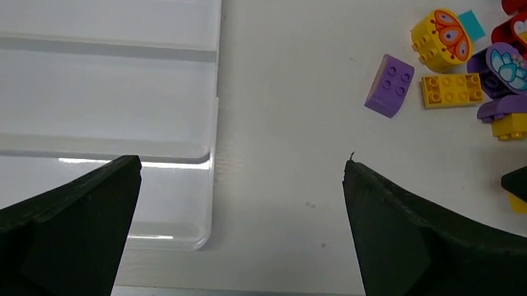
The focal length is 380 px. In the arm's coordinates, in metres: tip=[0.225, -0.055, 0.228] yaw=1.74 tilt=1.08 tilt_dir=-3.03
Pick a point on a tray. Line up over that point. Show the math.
Tray: pixel (92, 16)
Going straight down, the gripper lands at: (221, 186)
Offset right in the image ≈ -0.135 m
Offset up in the image ≈ 0.166 m
Image right, in the arm's axes = (cos(yaw), sin(yaw)) = (cos(1.74), sin(1.74)) = (-0.168, 0.986)
Image up, in the arm's axes = (-sin(yaw), cos(yaw)) = (-0.986, -0.168)
Move = offset right * image right + offset up * image up = -0.135 * (-0.168, 0.986) + 0.166 * (-0.986, -0.168) = (-0.141, -0.161) m
Goal = tip + move = (0.225, -0.055) + (-0.141, -0.161) = (0.084, -0.216) m
Length of the move = sqrt((-0.141)^2 + (-0.161)^2) = 0.214 m
Lined up before moving (within 0.02 m)? 0.214 >= 0.02, so no
